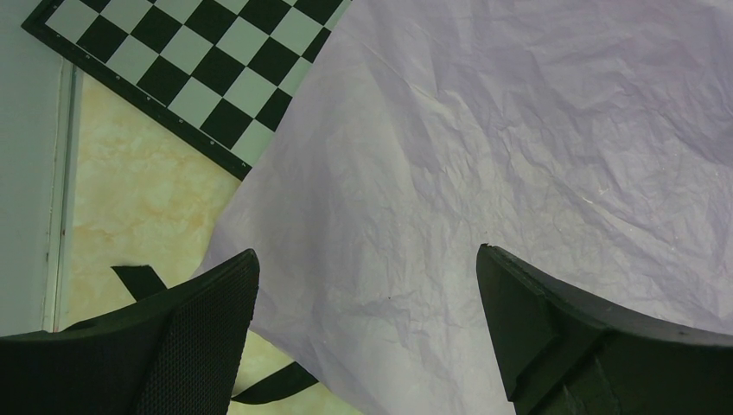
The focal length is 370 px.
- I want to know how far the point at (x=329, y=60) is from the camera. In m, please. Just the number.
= 0.309
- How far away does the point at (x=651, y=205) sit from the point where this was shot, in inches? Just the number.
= 13.4
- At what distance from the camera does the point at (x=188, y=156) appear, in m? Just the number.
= 0.346
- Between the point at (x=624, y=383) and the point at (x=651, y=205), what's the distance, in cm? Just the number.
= 35.0
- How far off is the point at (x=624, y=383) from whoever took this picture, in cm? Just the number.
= 6.4
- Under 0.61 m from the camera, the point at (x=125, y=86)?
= yes
